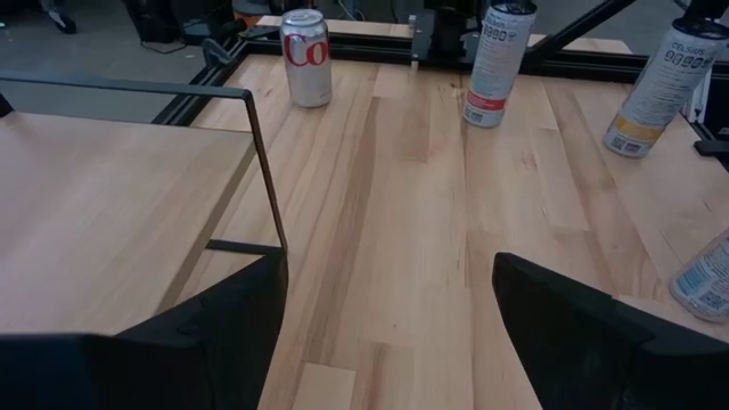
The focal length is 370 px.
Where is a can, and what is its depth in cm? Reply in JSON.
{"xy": [304, 32], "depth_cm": 47.8}
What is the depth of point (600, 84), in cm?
62.3
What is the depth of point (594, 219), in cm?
41.2
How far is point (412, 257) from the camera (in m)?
0.372
